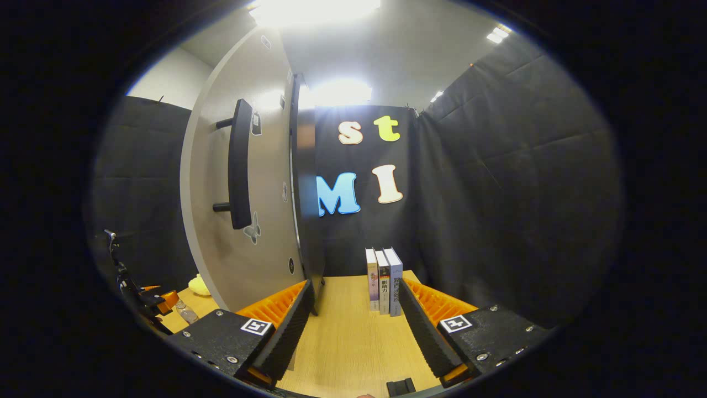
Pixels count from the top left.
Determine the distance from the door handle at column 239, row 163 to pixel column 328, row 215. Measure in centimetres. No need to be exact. It's about 93 cm.
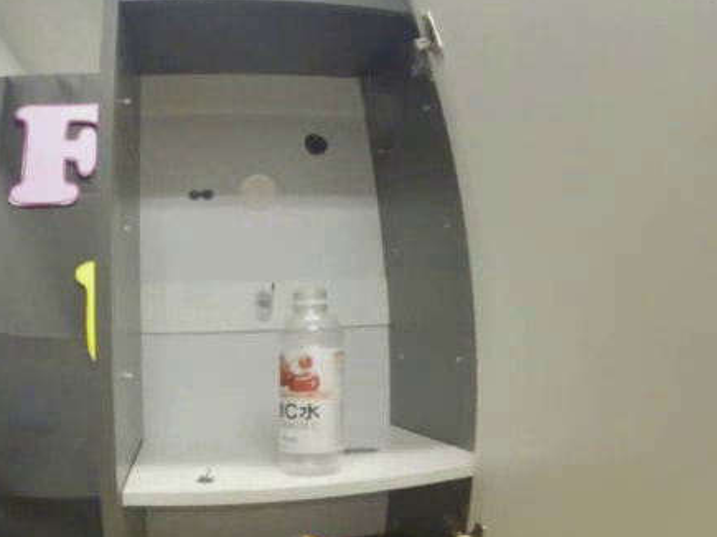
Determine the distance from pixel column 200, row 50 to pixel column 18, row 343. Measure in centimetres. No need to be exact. It's about 80 cm.
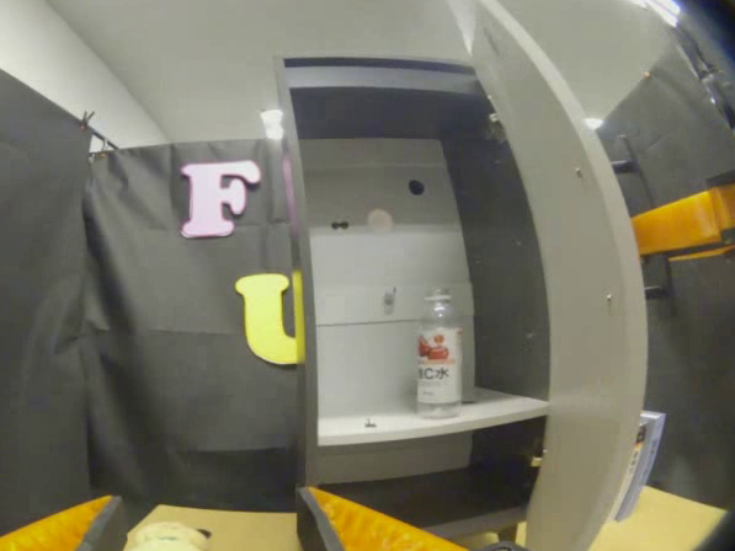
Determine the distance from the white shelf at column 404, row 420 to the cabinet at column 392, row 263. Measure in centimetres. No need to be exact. It's about 39 cm.
